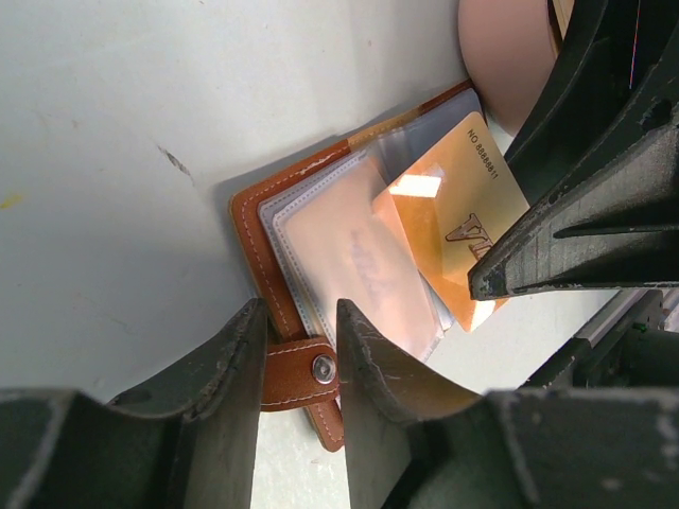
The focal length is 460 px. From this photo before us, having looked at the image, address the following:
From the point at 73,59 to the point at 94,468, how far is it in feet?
0.357

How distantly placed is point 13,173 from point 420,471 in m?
0.108

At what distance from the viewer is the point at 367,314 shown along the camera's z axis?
0.577 ft

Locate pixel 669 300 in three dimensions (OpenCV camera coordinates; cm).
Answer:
(35.9, 5.0, 52.3)

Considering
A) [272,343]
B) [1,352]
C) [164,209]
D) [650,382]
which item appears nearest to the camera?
[1,352]

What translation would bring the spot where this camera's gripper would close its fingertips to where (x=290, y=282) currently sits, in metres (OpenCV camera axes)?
(-0.003, -0.009, 0.003)

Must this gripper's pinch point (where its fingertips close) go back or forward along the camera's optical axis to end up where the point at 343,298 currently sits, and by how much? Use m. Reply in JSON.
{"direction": "forward", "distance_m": 0.019}

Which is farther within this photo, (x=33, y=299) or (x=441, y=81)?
(x=441, y=81)

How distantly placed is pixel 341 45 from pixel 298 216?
0.069 m

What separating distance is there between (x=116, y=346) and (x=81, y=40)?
0.080m

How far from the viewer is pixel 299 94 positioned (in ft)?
0.520

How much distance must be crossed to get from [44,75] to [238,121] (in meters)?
0.055

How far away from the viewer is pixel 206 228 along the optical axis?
0.449ft

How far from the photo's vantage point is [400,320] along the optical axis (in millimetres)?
189

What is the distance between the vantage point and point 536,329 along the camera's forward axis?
30.4 centimetres

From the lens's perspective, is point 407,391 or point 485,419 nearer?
point 485,419

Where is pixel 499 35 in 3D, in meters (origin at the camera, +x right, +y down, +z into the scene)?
(0.068, -0.093, 0.199)

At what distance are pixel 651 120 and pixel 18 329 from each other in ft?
0.601

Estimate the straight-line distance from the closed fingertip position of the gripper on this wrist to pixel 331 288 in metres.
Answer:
0.019

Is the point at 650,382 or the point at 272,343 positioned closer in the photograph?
the point at 272,343

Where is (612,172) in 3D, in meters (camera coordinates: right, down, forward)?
(0.086, -0.026, 0.150)

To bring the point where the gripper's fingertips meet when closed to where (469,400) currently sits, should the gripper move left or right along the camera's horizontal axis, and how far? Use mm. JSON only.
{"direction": "right", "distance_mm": 34}

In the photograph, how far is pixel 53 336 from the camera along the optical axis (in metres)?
0.109

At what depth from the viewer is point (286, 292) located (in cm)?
15.2

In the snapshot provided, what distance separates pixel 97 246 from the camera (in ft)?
0.377

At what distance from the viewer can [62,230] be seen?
4.28 inches

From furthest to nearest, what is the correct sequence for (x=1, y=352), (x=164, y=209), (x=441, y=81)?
1. (x=441, y=81)
2. (x=164, y=209)
3. (x=1, y=352)
